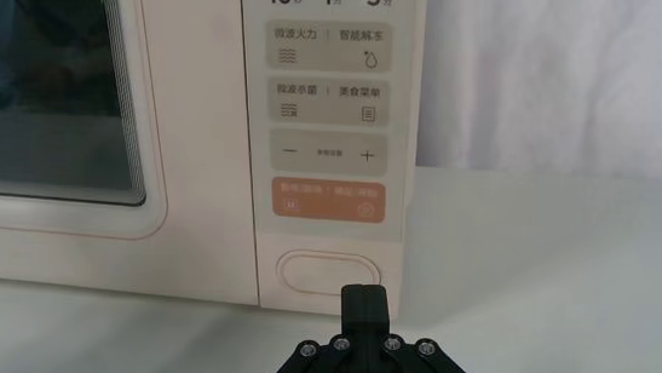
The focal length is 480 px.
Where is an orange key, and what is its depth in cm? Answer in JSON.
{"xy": [327, 201], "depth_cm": 25.1}
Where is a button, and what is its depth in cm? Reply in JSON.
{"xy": [327, 273], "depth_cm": 26.8}
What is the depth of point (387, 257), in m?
0.260
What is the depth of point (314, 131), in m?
0.238
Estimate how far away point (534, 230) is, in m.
0.382
